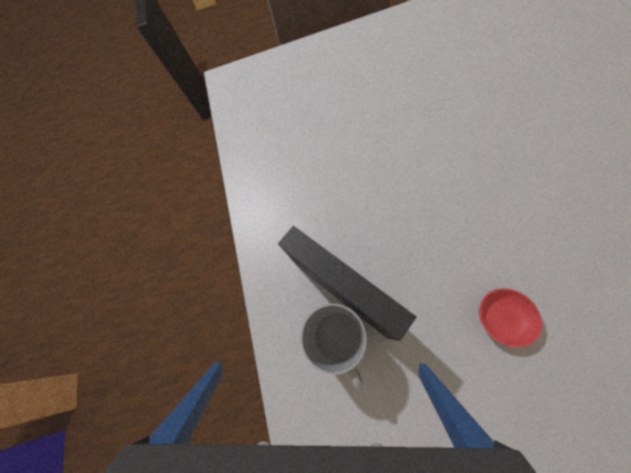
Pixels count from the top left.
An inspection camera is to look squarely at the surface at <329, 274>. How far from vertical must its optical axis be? 0 deg
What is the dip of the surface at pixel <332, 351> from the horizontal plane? 0 deg
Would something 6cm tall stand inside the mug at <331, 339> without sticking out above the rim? yes
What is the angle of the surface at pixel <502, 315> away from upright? 90 deg
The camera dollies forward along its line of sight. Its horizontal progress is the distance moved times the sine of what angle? 22 deg
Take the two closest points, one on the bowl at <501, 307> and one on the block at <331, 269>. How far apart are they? 11cm
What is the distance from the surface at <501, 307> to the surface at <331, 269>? 28cm
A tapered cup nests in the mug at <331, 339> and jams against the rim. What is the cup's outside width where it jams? 8cm
